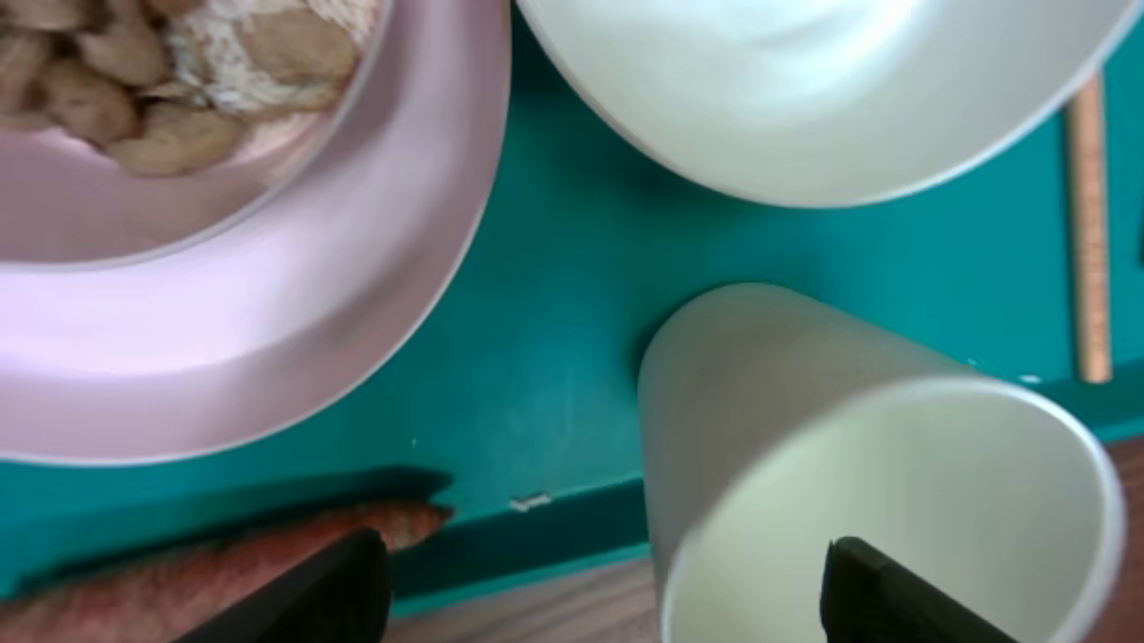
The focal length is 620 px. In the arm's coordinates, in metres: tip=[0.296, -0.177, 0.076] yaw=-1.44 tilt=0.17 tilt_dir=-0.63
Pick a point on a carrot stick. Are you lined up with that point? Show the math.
Carrot stick: at (192, 587)
Where the gripper would land: (574, 373)
Gap right in the picture ≈ -0.100 m
Gap up in the picture ≈ -0.048 m
Picture right, in the arm's axes = (cos(yaw), sin(yaw)) = (cos(-1.44), sin(-1.44)) = (0.130, -0.991)
Picture up, in the arm's axes = (-sin(yaw), cos(yaw)) = (0.991, 0.130)
Move = gap right × picture right + gap up × picture up = -0.100 × (0.130, -0.991) + (-0.048) × (0.991, 0.130) = (-0.061, 0.093) m
Goal = tip + move = (0.296, -0.177) + (-0.061, 0.093) = (0.235, -0.084) m
Distance to move = √((-0.061)² + 0.093²) = 0.111 m
Lined up (within 0.02 m)? 0.111 ≥ 0.02, so no
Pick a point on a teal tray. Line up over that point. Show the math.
Teal tray: at (553, 406)
Where the gripper would land: (574, 373)
Gap right in the picture ≈ -0.006 m
Gap up in the picture ≈ -0.010 m
Picture right, in the arm's axes = (cos(yaw), sin(yaw)) = (cos(-1.44), sin(-1.44)) = (0.130, -0.991)
Picture up, in the arm's axes = (-sin(yaw), cos(yaw)) = (0.991, 0.130)
Move = gap right × picture right + gap up × picture up = -0.006 × (0.130, -0.991) + (-0.010) × (0.991, 0.130) = (-0.011, 0.005) m
Goal = tip + move = (0.296, -0.177) + (-0.011, 0.005) = (0.285, -0.172) m
Distance to move = √((-0.011)² + 0.005²) = 0.012 m
Lined up before moving (within 0.02 m)? 0.012 < 0.02, so yes
